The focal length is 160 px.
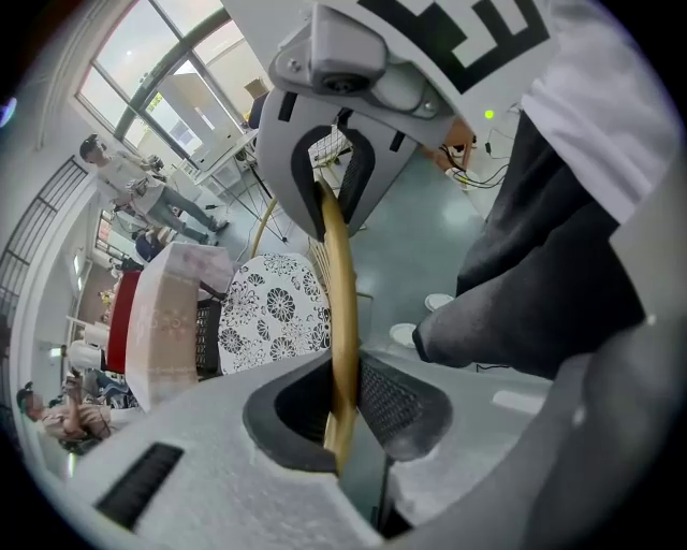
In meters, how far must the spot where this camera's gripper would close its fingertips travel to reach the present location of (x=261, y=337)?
0.400

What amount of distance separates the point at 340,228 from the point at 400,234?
91.5 centimetres

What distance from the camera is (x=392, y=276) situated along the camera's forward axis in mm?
856

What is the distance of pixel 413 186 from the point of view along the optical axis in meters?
1.044

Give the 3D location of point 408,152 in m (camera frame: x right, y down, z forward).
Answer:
(0.042, -0.078, 0.087)

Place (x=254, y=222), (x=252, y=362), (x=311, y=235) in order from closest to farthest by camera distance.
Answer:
(x=311, y=235) < (x=252, y=362) < (x=254, y=222)

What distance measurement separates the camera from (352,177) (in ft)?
0.370

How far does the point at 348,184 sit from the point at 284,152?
5.6 cm

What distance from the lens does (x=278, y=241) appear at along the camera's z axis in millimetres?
1215

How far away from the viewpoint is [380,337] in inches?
29.43

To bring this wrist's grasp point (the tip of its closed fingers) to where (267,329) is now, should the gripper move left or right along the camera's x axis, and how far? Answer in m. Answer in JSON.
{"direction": "left", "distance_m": 0.217}

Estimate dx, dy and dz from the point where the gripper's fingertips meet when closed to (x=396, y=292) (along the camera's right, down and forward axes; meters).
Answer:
(0.266, 0.055, 0.705)

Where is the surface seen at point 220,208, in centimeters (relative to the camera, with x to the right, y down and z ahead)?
(-175.4, -89.8, 189.4)

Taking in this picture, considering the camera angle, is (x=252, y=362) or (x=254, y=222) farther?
(x=254, y=222)

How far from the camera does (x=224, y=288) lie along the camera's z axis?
73.7cm

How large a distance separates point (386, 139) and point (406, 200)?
1.099 meters

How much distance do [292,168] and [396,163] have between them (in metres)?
0.067

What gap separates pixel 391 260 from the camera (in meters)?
0.892

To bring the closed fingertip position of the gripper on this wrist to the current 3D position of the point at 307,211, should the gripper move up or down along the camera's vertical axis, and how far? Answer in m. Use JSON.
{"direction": "up", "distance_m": 0.098}

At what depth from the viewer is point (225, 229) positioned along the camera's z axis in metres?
1.605

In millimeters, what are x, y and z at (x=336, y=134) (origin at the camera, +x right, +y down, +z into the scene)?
(-36, -661, 642)

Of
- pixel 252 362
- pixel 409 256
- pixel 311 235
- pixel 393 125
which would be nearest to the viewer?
pixel 393 125

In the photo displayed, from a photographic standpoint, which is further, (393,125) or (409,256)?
(409,256)

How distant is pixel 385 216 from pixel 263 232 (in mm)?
1031

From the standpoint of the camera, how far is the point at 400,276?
2.761 feet

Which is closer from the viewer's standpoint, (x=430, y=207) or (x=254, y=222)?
(x=430, y=207)

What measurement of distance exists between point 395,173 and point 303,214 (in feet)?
0.238
